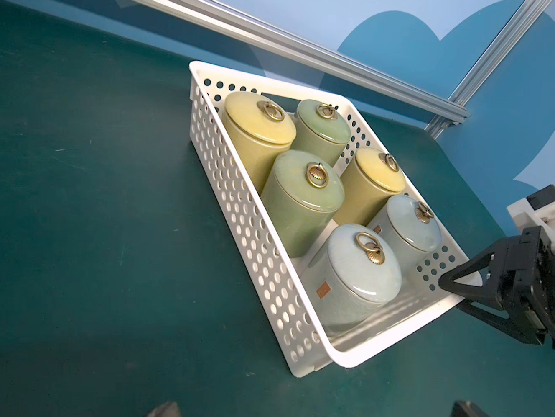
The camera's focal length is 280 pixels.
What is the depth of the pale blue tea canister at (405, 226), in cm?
29.3
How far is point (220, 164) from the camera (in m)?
0.283
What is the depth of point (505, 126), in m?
0.679
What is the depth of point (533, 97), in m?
0.630
